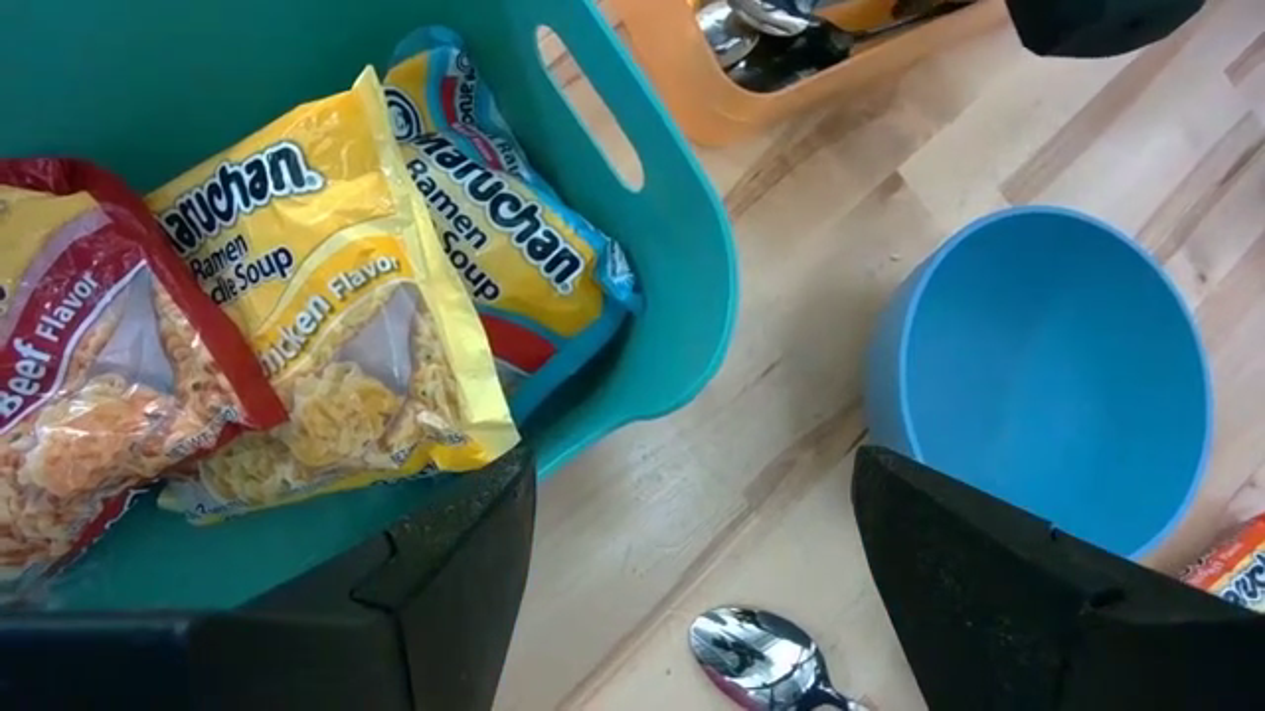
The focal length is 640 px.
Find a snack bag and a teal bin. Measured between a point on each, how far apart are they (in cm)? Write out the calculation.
Snack bag: at (297, 224), depth ≈ 18.6 cm
Teal bin: at (147, 79), depth ≈ 19.3 cm
Difference across the image ≈ 6.8 cm
Depth difference = 19.3 − 18.6 = 0.7 cm
Straight-line distance = √(difference across the image² + depth difference²) = √(6.8² + 0.7²) = 6.8 cm
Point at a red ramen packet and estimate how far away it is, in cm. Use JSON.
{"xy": [133, 386], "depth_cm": 18.9}
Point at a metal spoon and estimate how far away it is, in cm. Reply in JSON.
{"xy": [761, 660], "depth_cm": 28.4}
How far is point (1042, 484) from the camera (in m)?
0.299
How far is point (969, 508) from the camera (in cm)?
8.0
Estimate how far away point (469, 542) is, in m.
0.075
